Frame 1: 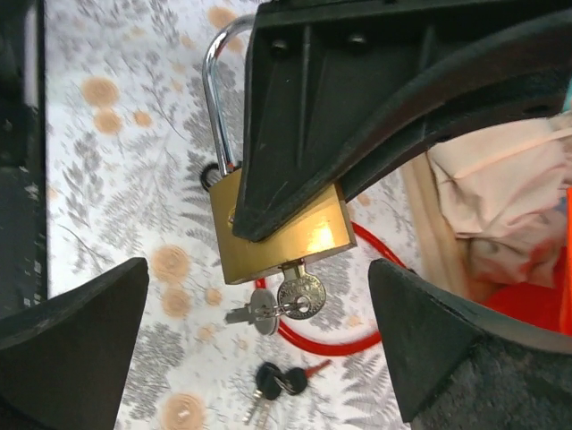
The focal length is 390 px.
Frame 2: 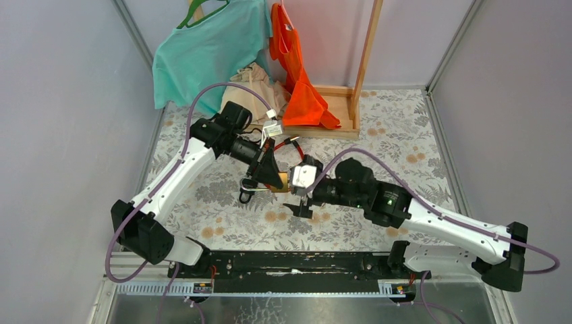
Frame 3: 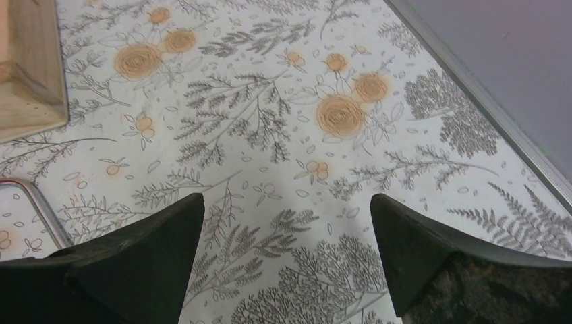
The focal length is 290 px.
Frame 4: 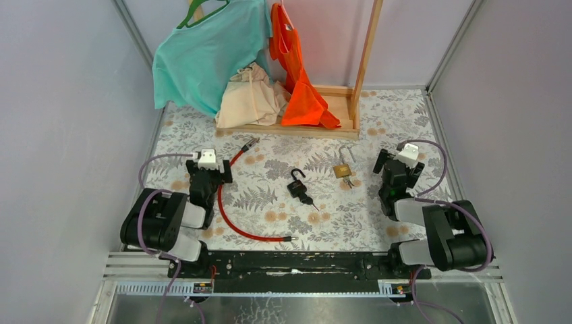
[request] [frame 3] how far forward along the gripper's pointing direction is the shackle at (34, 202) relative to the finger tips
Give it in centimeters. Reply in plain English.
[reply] Around 2.6 cm to go.
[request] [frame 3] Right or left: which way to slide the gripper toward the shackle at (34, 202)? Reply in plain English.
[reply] Left, as far as I can tell.
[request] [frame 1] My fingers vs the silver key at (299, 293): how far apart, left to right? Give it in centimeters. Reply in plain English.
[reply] 1.6 cm right, more or less.
